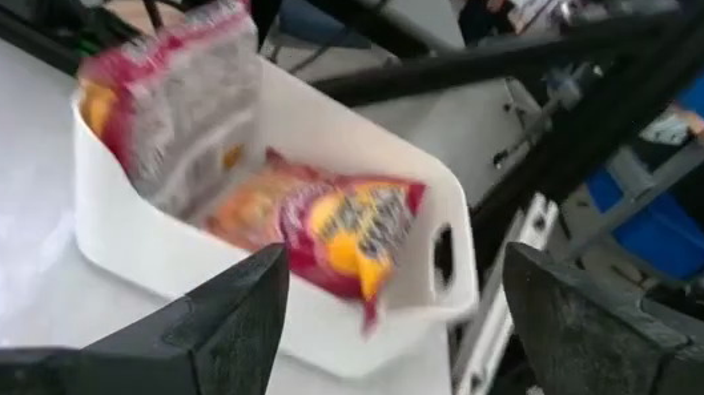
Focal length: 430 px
**Question:** Is the gripper's aim off the packet seen at (338, 217) by no more than 2 cm? (yes/no)
**Answer:** no

**Question:** How far away from the viewer does the packet seen at (338, 217) sit?
**Answer:** 23.2 cm

